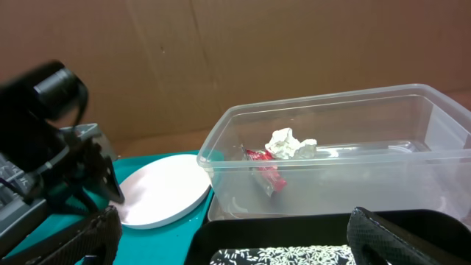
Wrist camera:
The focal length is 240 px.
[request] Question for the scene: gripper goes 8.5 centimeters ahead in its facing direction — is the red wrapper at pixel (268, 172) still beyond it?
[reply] yes
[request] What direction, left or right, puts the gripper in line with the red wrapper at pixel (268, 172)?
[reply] I'm going with right.
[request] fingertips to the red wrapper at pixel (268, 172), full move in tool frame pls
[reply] Go 4.1 centimeters to the right, 8.9 centimeters down and 16.3 centimeters forward.
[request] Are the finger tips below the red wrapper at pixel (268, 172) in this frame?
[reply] Yes.
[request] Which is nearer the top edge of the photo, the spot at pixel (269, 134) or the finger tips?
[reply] The spot at pixel (269, 134) is nearer the top of the photo than the finger tips.
